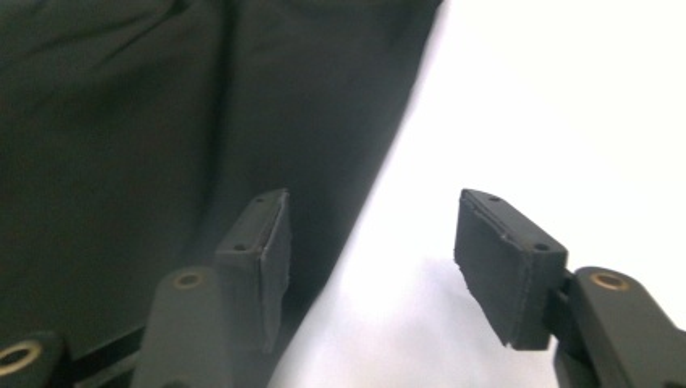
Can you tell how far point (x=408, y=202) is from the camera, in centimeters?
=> About 15.0 cm.
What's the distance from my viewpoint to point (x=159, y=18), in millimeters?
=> The camera is 217 mm from point (x=159, y=18).
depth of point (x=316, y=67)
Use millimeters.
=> 180 mm, roughly.
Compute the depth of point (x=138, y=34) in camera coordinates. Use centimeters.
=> Approximately 20.7 cm.
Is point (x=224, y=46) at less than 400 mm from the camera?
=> Yep
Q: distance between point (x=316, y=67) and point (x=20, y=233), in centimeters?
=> approx 15.7 cm
